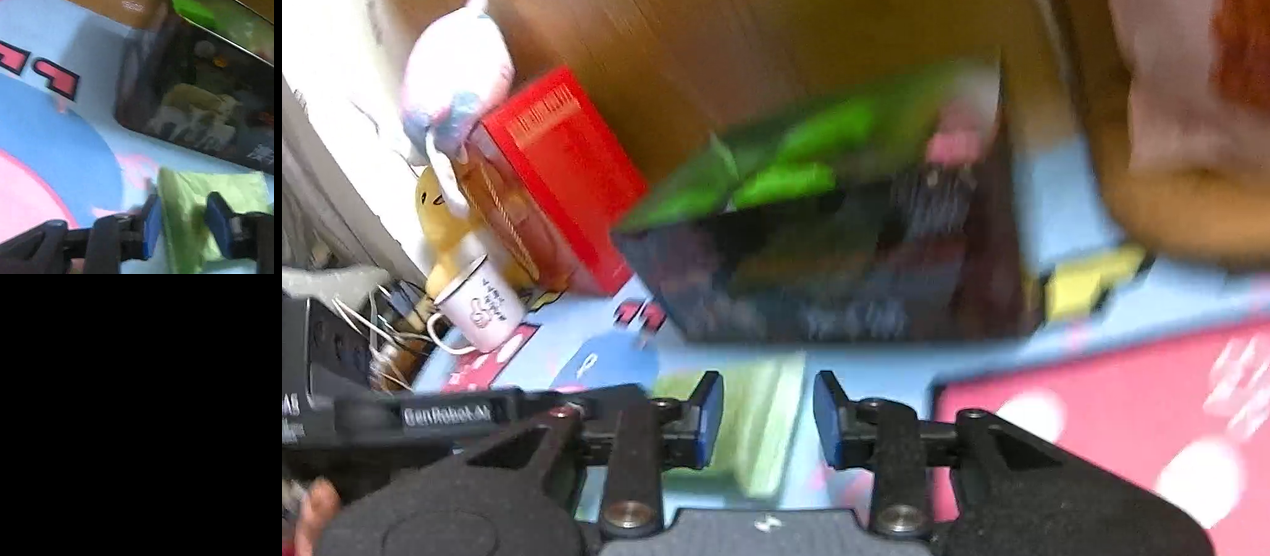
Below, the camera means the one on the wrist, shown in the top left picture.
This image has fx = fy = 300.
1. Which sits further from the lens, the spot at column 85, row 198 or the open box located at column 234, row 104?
The open box located at column 234, row 104 sits farther back.
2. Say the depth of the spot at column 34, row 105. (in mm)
Approximately 177 millimeters.
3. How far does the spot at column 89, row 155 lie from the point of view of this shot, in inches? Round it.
Its depth is about 7 inches.
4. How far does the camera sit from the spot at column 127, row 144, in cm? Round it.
The depth is 19 centimeters.
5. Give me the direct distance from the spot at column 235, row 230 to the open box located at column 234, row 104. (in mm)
About 101 millimeters.
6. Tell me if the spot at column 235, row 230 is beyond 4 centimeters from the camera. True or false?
True.
